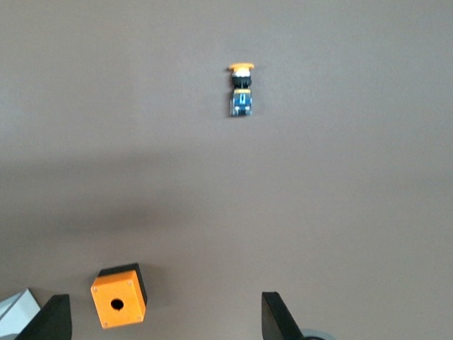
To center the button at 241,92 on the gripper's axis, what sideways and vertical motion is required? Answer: That's 9.6 centimeters to the right and 15.5 centimeters up.
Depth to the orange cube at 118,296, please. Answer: Roughly 52.9 centimeters from the viewpoint.
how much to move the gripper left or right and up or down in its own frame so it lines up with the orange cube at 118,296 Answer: The in-plane displacement from the gripper axis to the orange cube at 118,296 amounts to 9.8 centimeters to the left and 17.1 centimeters down.
